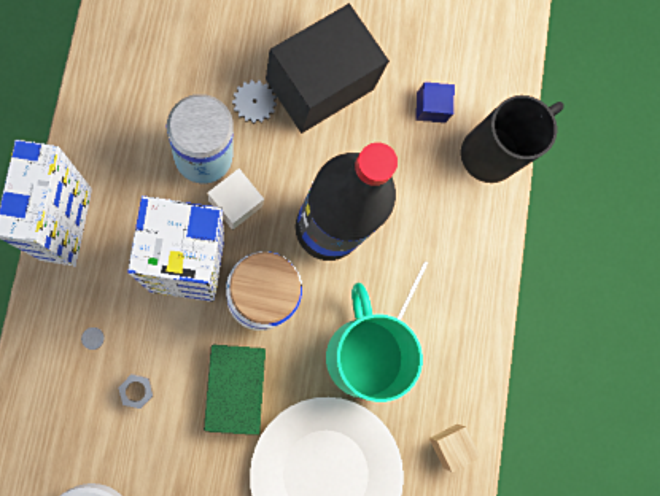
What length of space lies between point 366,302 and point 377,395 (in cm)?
11.1

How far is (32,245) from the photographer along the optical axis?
2.327ft

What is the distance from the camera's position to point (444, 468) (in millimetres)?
867

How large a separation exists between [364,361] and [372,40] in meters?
0.347

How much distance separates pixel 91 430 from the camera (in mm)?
830

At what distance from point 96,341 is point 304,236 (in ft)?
0.826

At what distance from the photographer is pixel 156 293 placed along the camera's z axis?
85.4 cm

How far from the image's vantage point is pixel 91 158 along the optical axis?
2.855 feet

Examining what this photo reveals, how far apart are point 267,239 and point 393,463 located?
27.6 cm

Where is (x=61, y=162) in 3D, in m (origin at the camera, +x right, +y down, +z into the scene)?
(-0.247, -0.078, 0.710)

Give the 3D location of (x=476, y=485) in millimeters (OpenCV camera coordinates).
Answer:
(157, 256, 874)

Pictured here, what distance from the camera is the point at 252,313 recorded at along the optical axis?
764 millimetres

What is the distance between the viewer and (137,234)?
0.667 m

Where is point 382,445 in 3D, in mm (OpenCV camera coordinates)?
(55, 210, 855)

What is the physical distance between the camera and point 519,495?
1619 mm

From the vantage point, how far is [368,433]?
2.808 ft
